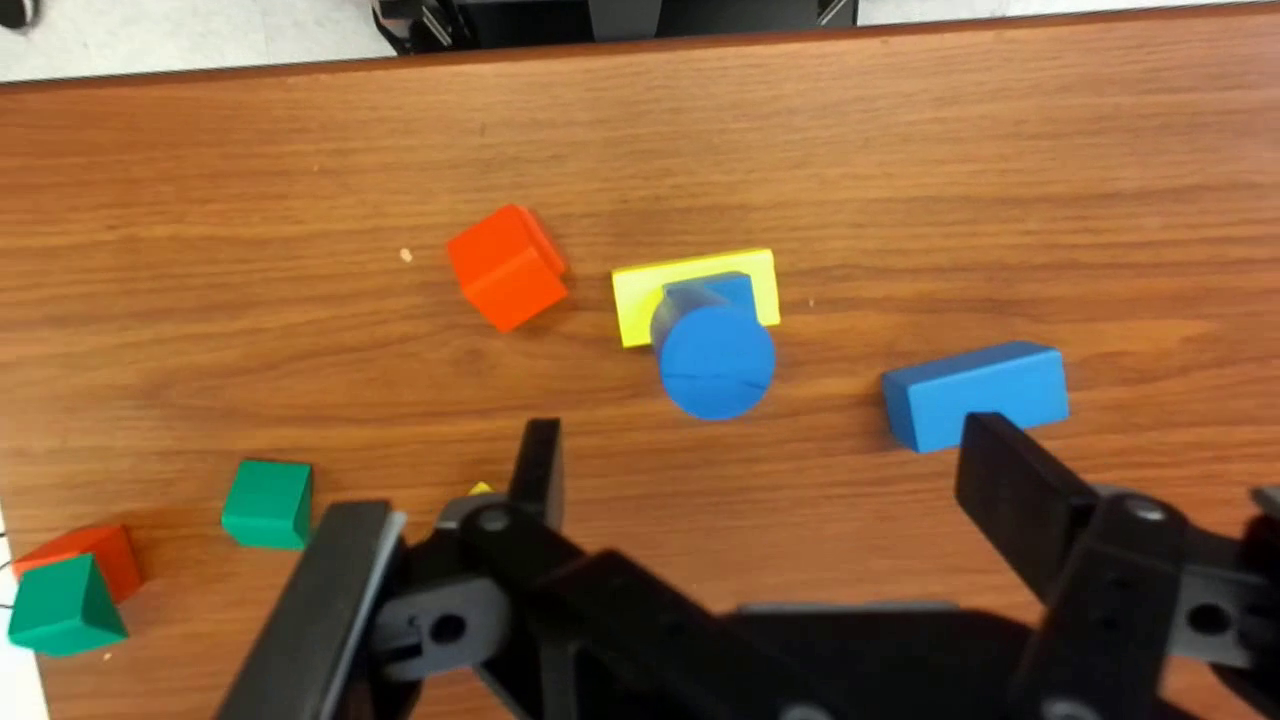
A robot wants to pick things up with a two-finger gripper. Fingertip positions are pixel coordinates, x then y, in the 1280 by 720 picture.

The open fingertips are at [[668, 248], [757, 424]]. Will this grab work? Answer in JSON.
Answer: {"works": true}

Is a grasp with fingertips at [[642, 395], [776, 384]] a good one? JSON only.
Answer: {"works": true}

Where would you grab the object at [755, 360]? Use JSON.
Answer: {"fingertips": [[631, 385], [783, 277]]}

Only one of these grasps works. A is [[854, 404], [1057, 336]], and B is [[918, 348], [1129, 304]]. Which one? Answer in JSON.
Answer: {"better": "A", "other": "finger_hits_object"}

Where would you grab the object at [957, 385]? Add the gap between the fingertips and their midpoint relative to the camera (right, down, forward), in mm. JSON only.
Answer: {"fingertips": [[949, 332], [964, 415]], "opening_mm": 37, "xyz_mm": [134, 5, 312]}

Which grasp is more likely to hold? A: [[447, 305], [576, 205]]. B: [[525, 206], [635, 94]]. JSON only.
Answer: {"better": "A", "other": "finger_hits_object"}

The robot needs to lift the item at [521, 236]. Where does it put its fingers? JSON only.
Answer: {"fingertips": [[457, 300], [578, 228]]}

